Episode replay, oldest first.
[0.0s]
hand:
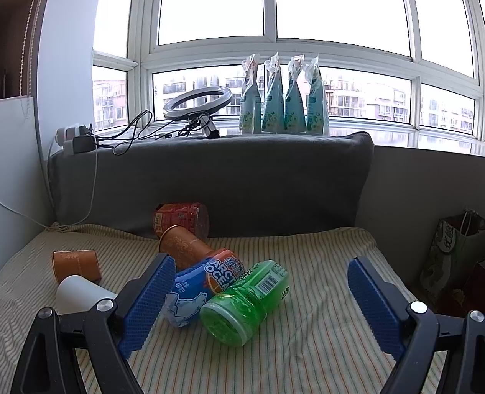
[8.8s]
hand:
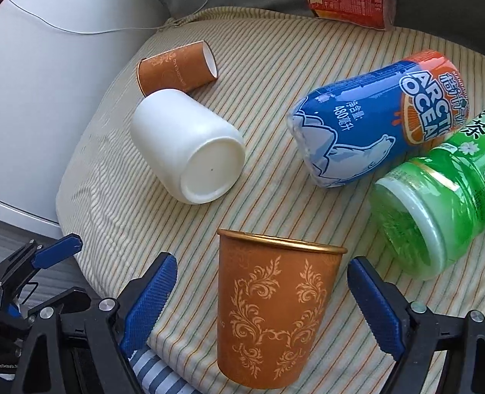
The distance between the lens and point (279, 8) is 0.283 metres.
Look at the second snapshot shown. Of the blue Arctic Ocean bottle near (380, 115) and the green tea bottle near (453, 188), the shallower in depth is the green tea bottle.
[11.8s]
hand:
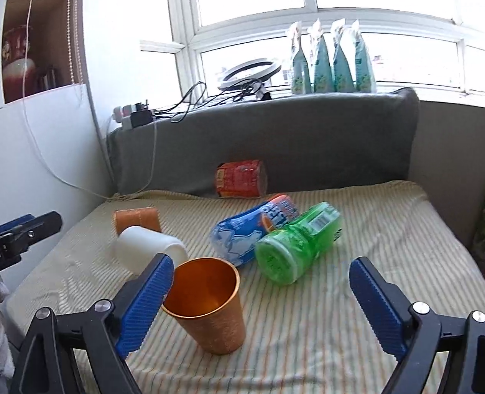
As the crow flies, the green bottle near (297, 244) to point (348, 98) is 0.343 metres.
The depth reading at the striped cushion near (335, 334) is 0.193 metres.
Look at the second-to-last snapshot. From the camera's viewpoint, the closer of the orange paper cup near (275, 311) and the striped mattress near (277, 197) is the orange paper cup.
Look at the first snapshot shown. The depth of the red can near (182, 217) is 0.438 metres.
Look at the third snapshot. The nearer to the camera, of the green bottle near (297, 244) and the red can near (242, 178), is the green bottle.
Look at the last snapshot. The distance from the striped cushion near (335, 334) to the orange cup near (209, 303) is 0.135 metres.
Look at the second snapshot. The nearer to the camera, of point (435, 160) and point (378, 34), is point (435, 160).
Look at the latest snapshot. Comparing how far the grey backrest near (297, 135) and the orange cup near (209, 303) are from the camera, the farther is the grey backrest.
